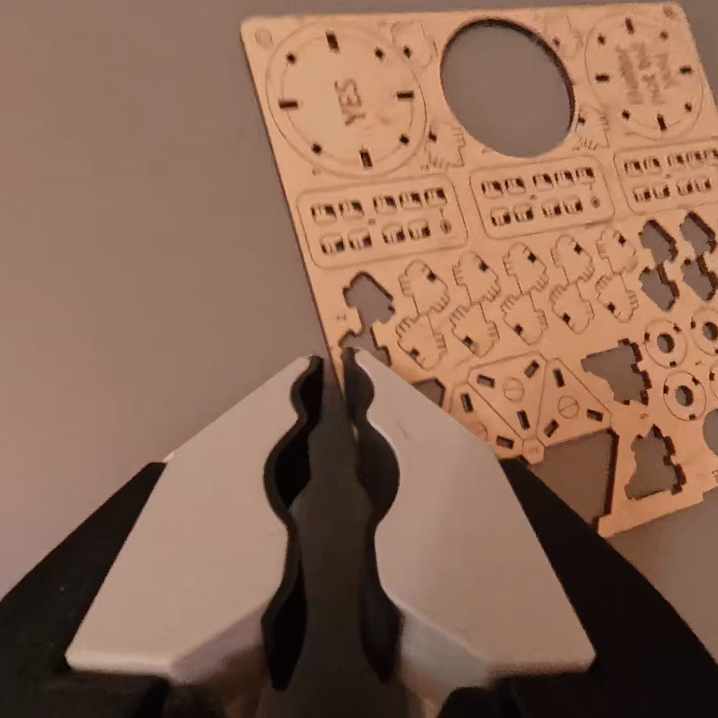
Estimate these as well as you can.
What depth does the camera see the point at (426, 712) at (cm)?

About 14.4 cm

The wooden sheet located at (532, 224) to the point at (157, 665), how far (cm)?

About 17.7 cm

How far is the point at (113, 683) from where the picture was taken (cm)?

About 5.7 cm

Farther one, the point at (537, 456) or the point at (157, 665)?

The point at (537, 456)

Compute the depth of the wooden sheet located at (532, 224) in camera coordinates. [cm]

About 19.4 cm

Are the camera and the point at (667, 13) less than 20 cm apart?

No

What's the range from the camera to the point at (133, 53) (cm)?

About 17.0 cm

Tell me the distance between the camera and the point at (327, 450). [cm]

About 15.5 cm

